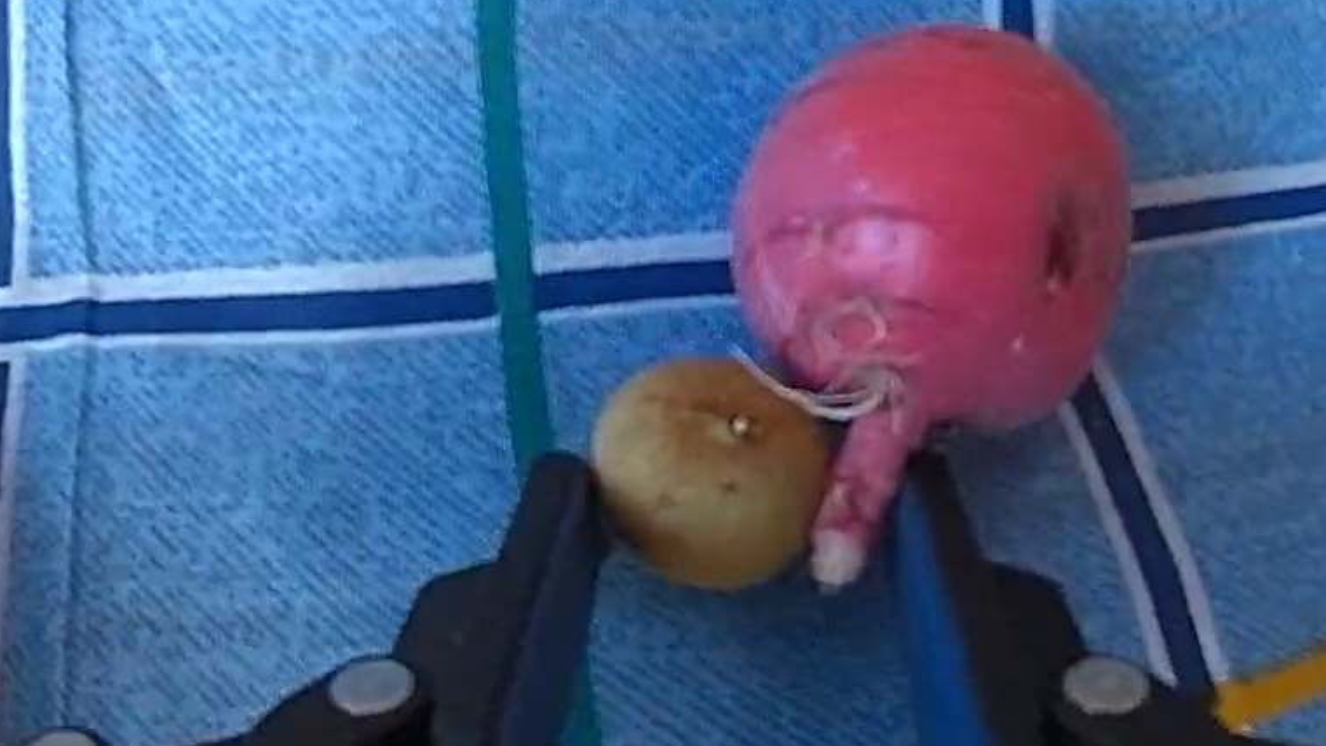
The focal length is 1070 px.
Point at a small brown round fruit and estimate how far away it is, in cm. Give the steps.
Position in the image: (711, 473)
Edges: (608, 396), (804, 548)
Apparent size = √((804 - 608)² + (548 - 396)²) = 248 px
True size ≈ 2.7 cm
Depth = focal length · true size / apparent size = 1070 · 2.7 / 248 = 11.6 cm
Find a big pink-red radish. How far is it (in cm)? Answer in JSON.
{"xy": [933, 229], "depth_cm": 11.4}
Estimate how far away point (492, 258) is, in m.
0.147
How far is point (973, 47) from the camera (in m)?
0.126
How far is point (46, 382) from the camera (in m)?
0.125
